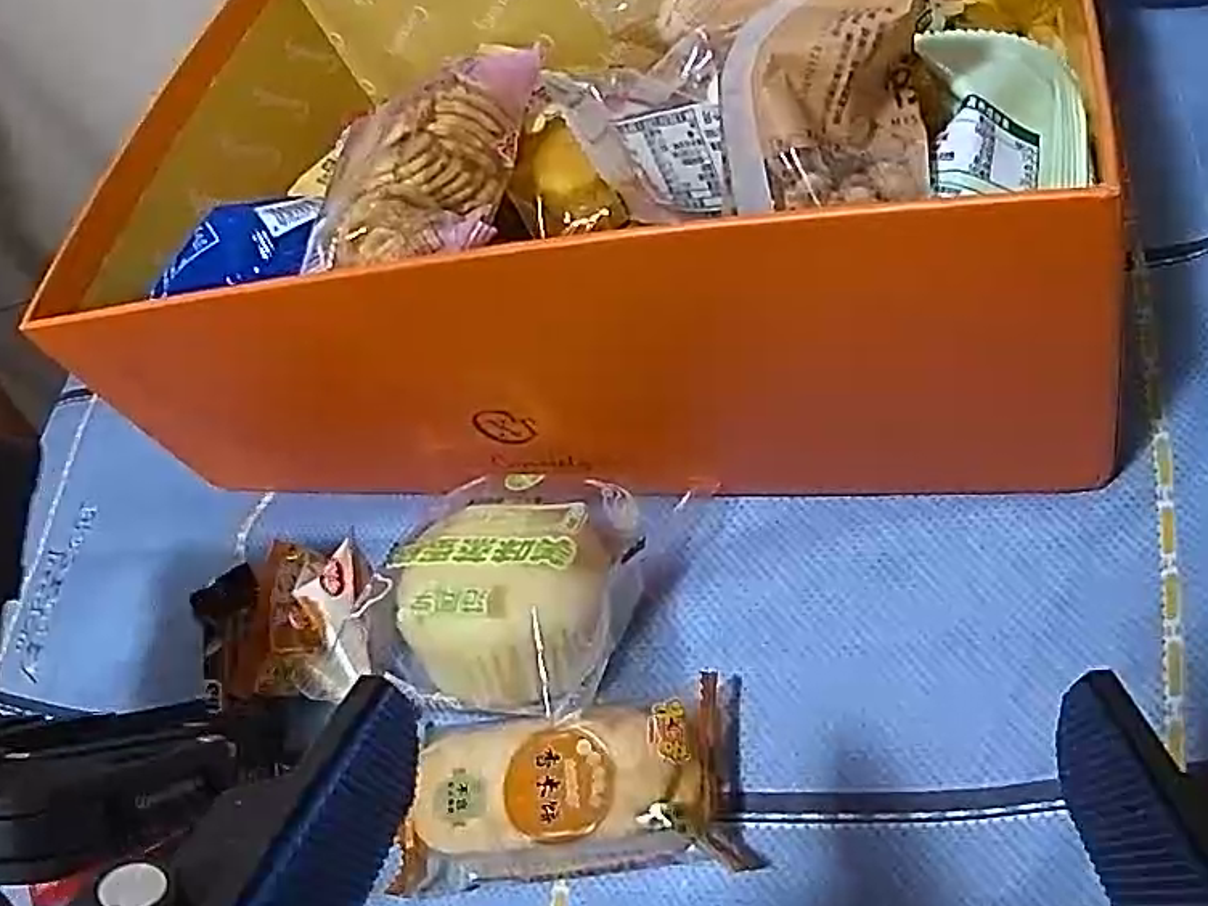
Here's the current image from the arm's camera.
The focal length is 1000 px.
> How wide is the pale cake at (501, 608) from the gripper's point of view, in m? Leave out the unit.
0.066
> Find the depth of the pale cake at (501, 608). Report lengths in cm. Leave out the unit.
23.6
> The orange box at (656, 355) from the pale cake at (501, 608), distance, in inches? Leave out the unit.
2.9
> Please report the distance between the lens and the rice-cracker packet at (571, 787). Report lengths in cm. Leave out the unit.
23.4
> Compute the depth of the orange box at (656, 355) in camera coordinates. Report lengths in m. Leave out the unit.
0.227
